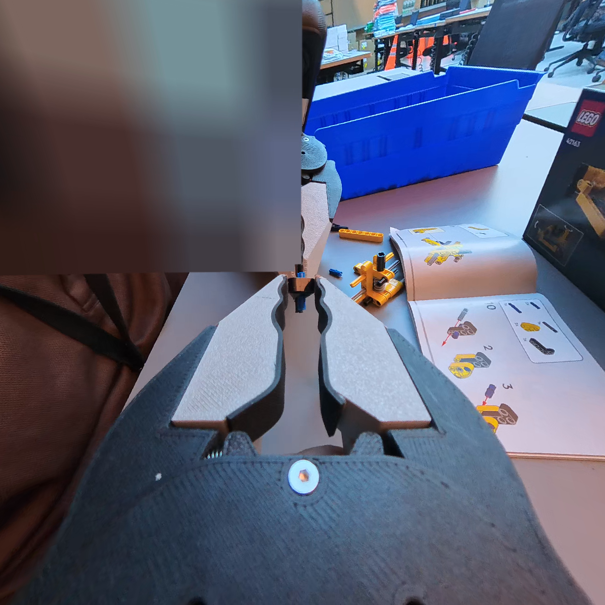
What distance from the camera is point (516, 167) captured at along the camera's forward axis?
1.197ft

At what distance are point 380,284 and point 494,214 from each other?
0.200m

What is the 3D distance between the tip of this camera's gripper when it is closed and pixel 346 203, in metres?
0.280

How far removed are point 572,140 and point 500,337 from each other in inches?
6.29

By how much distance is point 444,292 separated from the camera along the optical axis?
222 mm

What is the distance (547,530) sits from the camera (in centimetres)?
11.9

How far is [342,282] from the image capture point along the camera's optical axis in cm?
26.5

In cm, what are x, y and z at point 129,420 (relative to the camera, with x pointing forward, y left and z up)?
(6.4, 4.3, -2.9)

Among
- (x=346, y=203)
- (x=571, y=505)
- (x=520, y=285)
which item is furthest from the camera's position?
(x=346, y=203)

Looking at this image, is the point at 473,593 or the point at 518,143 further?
the point at 518,143

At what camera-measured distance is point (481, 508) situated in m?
0.046

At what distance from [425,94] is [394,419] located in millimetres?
604

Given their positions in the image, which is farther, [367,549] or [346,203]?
[346,203]

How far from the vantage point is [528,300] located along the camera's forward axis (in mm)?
202

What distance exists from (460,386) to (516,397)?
0.031m

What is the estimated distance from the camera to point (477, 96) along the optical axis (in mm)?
305

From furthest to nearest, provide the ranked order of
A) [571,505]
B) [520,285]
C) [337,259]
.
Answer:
[337,259], [520,285], [571,505]

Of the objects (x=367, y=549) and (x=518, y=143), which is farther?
(x=518, y=143)

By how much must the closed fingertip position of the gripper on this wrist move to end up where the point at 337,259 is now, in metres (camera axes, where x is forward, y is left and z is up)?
(0.141, -0.041, 0.036)

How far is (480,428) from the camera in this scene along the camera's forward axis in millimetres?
63

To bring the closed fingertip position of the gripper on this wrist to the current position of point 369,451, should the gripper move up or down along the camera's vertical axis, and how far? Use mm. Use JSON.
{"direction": "down", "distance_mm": 48}

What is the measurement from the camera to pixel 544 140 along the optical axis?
0.406 metres

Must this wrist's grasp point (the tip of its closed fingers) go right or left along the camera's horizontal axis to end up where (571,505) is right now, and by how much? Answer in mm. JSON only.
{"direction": "right", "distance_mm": 131}

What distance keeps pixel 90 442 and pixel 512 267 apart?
37.0 centimetres

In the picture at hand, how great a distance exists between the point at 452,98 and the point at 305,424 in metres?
0.394

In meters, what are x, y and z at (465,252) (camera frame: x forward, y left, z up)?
(0.223, -0.143, 0.044)

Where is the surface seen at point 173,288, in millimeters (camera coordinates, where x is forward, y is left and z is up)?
(308, 156, 17)
